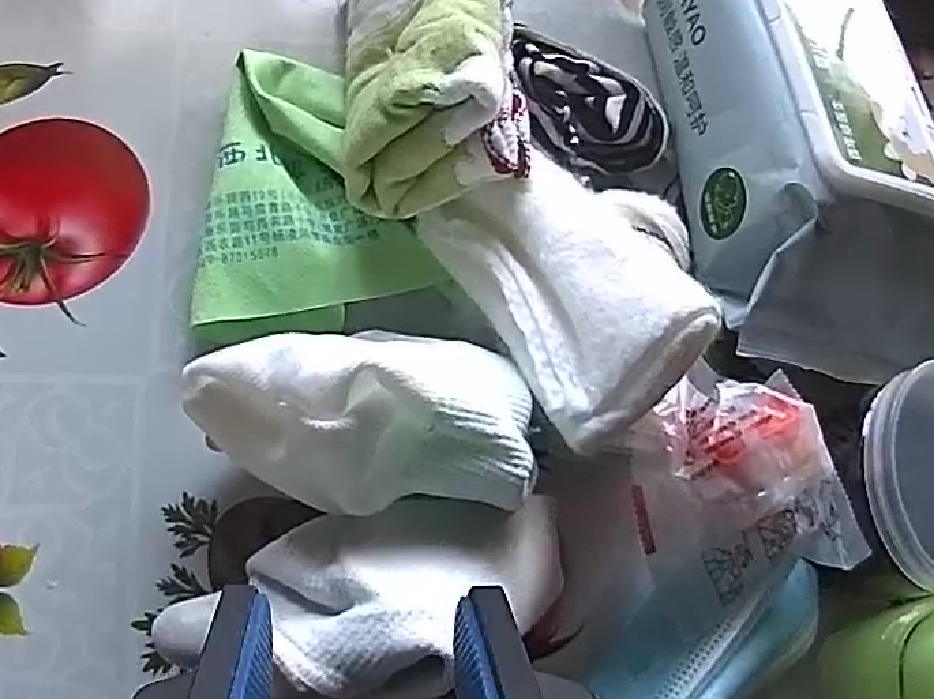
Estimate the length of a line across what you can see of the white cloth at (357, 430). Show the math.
Actual size ≈ 4.1 cm
Edges: (357, 335), (357, 514)
Size in pixels = 514 - 335 = 179 px
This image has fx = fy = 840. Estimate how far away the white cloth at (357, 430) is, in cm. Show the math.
Distance = focal length * actual size / size in pixels = 840 * 4.1 / 179 = 19.2 cm
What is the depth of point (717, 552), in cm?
20.7
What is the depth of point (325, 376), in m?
0.18
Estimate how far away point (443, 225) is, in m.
0.24
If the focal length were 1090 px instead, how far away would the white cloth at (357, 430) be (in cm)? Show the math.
Distance = focal length * actual size / size in pixels = 1090 * 4.1 / 179 = 25.0 cm
